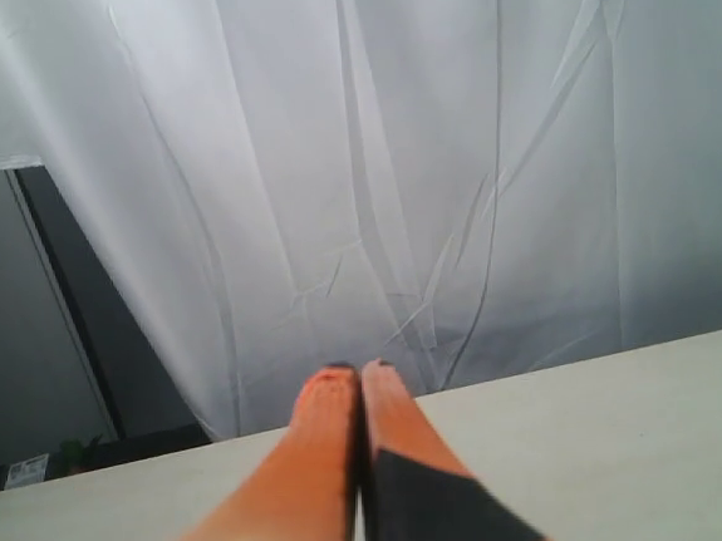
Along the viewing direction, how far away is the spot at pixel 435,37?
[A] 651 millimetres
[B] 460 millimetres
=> A
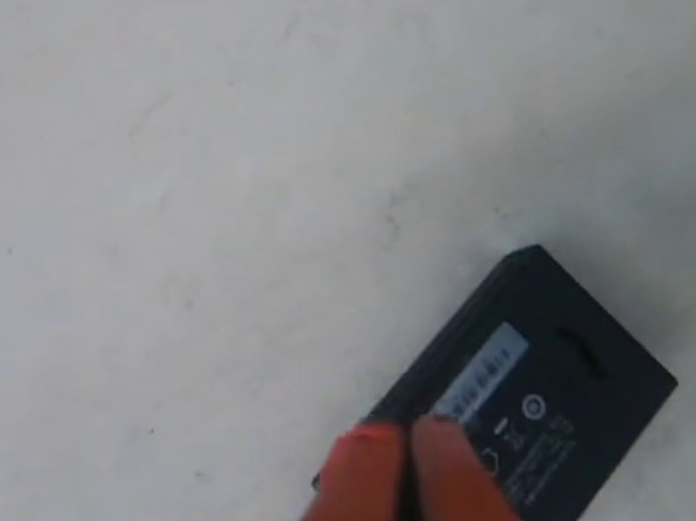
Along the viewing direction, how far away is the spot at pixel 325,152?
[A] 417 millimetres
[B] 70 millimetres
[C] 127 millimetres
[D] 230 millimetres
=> D
